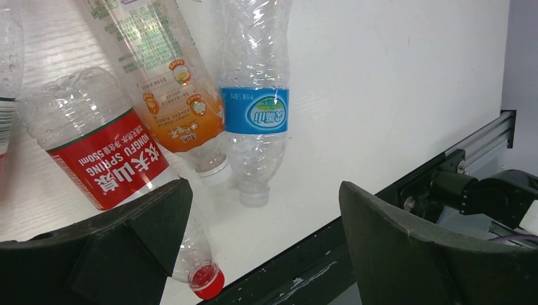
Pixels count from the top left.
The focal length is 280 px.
side-to-side offset of the orange bottle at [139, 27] from fingertips
A rough figure will do. -> Left by 85 mm.
Would the gripper still be short of the orange bottle after advancing 47 mm in the direction it points? Answer yes or no. -> Yes.
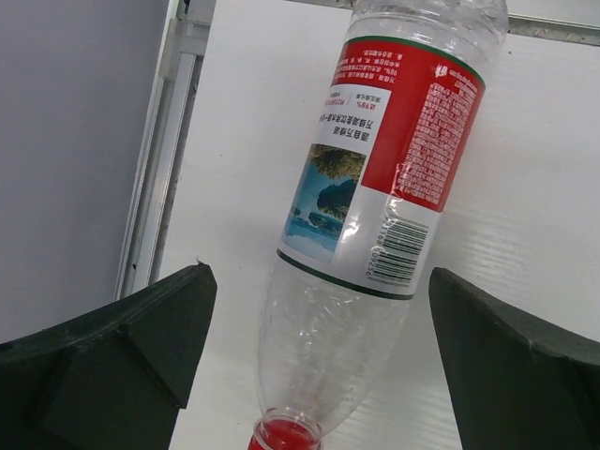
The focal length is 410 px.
side-to-side offset of the bottle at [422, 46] from fingertips
A rough figure will do. -> Right by 37 mm.
Would the gripper still be short of the bottle after advancing 100 mm in the direction it points? Answer yes or no. -> No.
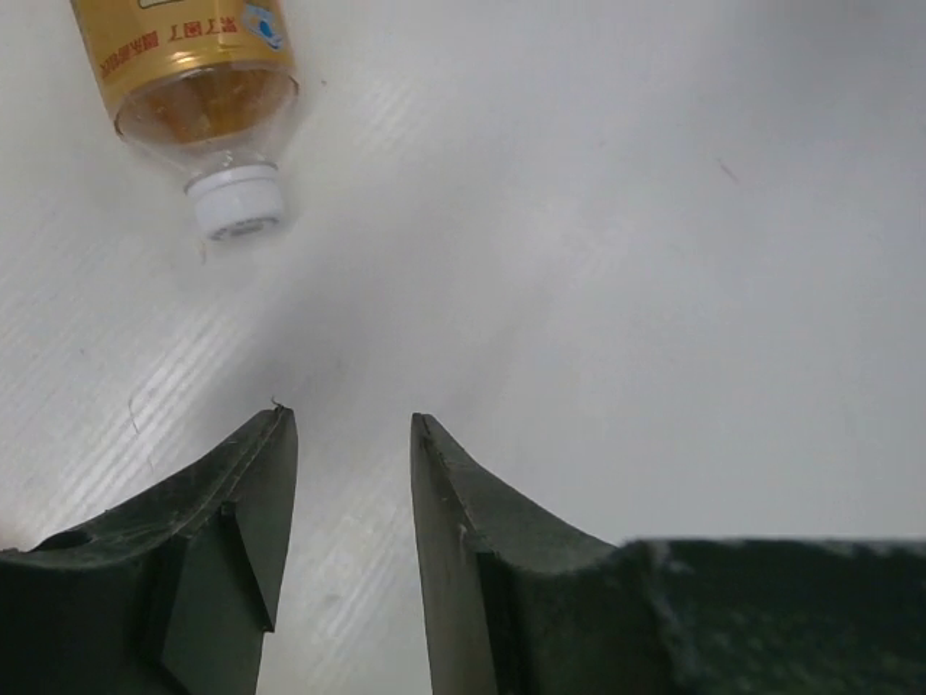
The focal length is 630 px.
side-to-side offset of the white cap at [236, 196] from fingertips
A rough figure will do. -> Left by 43 mm.
Would the gripper still be short of the white cap at [236, 196] after advancing 63 mm in the direction it points? Answer yes or no. -> Yes.
